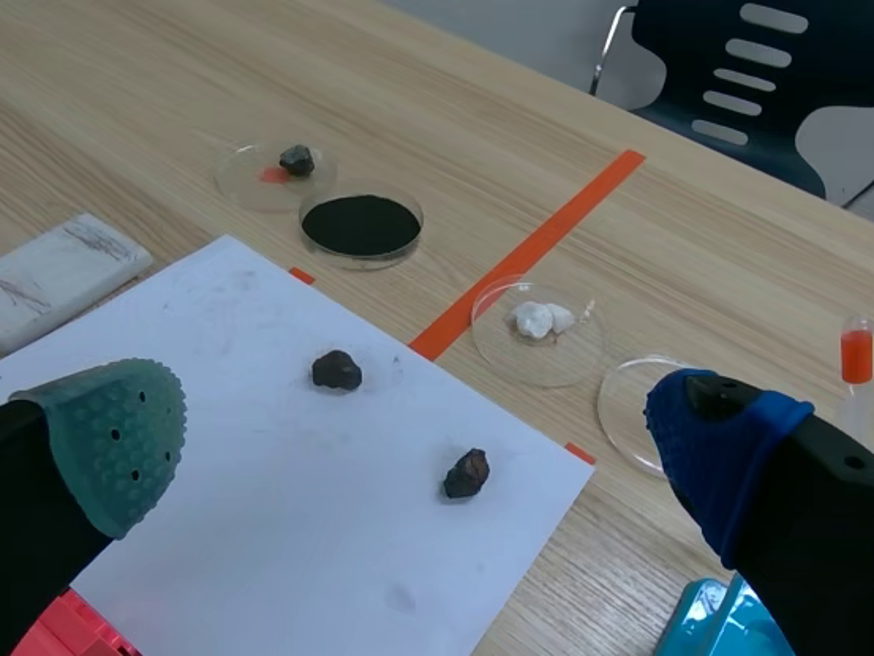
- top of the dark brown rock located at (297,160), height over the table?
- 2 cm
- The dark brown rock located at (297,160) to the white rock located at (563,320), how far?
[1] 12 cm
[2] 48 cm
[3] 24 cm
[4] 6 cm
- 3
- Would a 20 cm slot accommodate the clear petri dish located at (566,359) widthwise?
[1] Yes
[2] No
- 1
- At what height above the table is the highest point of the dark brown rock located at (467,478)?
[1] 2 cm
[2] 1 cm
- 1
